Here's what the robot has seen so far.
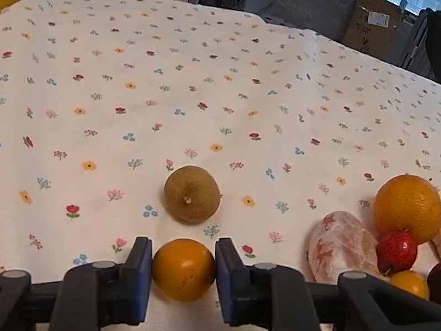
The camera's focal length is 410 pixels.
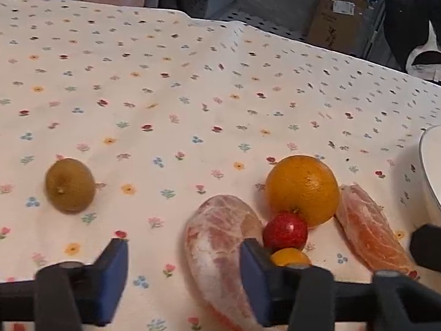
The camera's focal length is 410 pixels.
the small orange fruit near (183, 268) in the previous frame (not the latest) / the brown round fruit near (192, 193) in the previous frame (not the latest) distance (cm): 5.5
